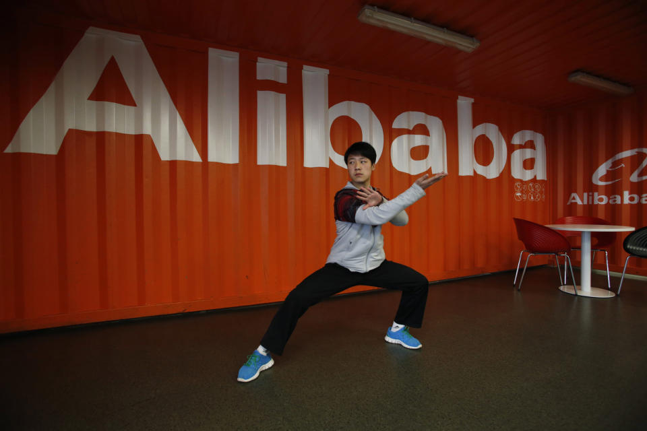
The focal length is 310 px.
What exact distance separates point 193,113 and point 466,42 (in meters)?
2.77

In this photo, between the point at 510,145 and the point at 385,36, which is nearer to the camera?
the point at 385,36

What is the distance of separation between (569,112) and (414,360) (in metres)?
5.32

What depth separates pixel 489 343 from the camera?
2.30 m

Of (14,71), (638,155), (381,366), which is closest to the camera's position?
(381,366)

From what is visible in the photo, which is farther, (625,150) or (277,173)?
(625,150)

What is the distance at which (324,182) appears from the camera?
3572 millimetres

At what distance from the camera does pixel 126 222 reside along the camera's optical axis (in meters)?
2.79

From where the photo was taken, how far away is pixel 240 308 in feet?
10.5

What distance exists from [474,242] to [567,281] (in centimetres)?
124

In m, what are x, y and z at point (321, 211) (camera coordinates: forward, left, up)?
(3.56, 0.03, 0.05)

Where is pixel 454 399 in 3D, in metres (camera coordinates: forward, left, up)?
(1.60, -0.68, -0.95)

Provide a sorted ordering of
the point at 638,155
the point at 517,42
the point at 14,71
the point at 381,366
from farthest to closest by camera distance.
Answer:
the point at 638,155 → the point at 517,42 → the point at 14,71 → the point at 381,366

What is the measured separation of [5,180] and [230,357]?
7.43 ft

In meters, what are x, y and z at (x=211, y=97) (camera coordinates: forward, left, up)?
(3.09, 1.11, 1.17)

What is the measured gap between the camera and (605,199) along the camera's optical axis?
15.4 ft

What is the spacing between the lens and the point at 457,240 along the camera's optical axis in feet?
14.6

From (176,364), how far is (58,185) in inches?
72.2

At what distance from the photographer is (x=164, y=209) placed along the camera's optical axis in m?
2.92

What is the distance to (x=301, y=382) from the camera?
5.88ft

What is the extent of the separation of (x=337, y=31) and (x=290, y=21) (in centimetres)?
47

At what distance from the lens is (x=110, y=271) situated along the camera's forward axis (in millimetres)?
2734

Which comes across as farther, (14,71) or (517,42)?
(517,42)
